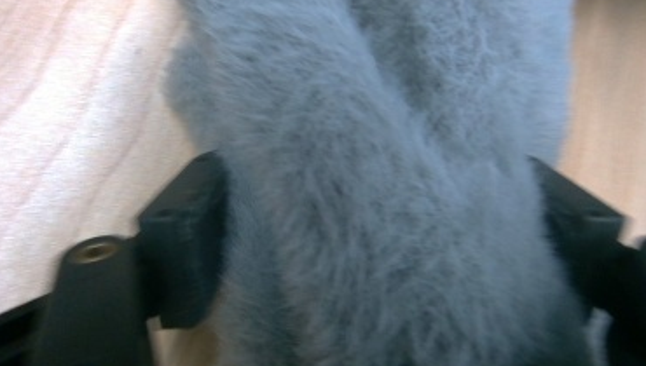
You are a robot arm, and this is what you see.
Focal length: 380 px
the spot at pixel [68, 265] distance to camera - 0.063 m.
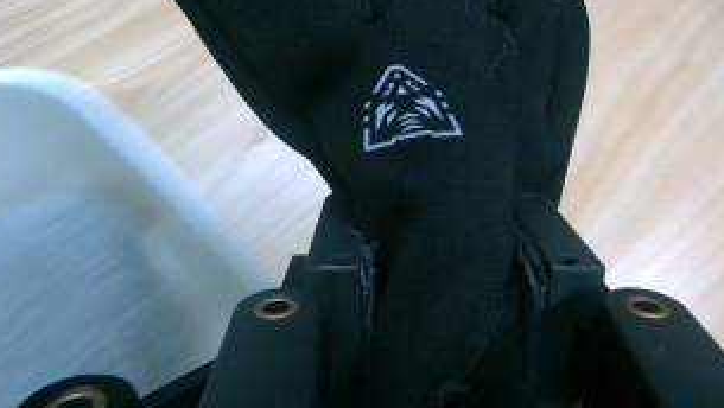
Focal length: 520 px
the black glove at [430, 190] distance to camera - 0.090 m.
